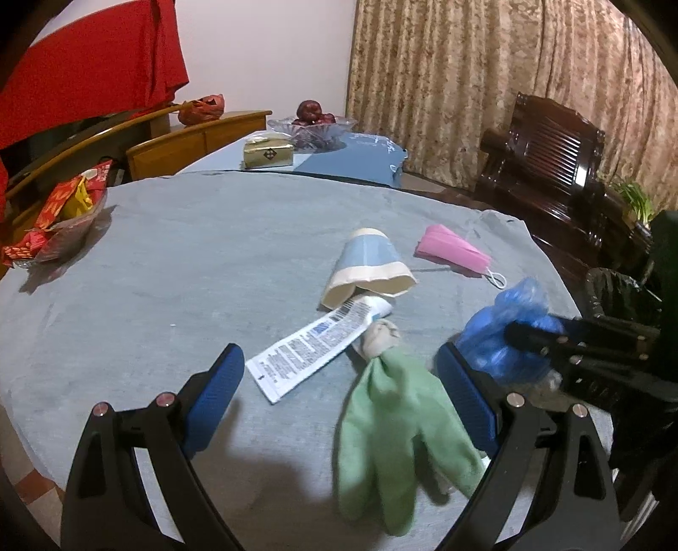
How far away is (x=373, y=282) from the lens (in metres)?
0.212

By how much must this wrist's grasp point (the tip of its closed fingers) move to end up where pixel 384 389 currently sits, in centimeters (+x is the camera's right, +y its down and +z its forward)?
(2.8, 3.5, 2.3)

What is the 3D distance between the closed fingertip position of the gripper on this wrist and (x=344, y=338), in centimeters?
7.3

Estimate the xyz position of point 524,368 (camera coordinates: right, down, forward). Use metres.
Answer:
(0.127, 0.062, 0.141)

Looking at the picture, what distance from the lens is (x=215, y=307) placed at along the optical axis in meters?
0.234

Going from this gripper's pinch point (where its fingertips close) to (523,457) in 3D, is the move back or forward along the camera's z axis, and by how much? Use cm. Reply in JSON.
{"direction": "back", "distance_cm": 8.7}

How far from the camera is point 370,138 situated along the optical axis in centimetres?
88.8

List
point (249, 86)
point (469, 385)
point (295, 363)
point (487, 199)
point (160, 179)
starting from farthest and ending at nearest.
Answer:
point (249, 86) → point (487, 199) → point (160, 179) → point (295, 363) → point (469, 385)

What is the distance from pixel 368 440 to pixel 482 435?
0.094m

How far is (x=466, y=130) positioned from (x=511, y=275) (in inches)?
78.48

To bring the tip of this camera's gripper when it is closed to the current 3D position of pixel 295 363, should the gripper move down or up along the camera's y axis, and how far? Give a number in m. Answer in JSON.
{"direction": "down", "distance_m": 0.029}

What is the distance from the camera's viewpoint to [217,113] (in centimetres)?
104.2

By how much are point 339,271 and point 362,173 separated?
40.3cm

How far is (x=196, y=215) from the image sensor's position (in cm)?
37.1

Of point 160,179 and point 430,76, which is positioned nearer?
point 160,179

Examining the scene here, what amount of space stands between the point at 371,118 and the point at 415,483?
2590 mm

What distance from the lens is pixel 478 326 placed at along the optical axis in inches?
6.62

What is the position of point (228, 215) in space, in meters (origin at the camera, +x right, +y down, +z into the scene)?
(-0.176, -0.098, 0.371)

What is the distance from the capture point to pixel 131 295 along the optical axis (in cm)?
23.3

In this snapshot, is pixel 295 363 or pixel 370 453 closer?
pixel 370 453

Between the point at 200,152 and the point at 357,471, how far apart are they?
136.1cm

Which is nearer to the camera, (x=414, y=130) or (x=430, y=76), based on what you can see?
(x=430, y=76)

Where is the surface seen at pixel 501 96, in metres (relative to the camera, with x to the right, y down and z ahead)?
(1.190, -1.351, 1.301)

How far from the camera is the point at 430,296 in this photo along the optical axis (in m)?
0.259

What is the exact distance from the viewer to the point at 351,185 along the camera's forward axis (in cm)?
46.5

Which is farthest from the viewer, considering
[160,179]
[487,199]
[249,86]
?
[249,86]

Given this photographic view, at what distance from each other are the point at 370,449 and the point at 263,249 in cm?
24.7
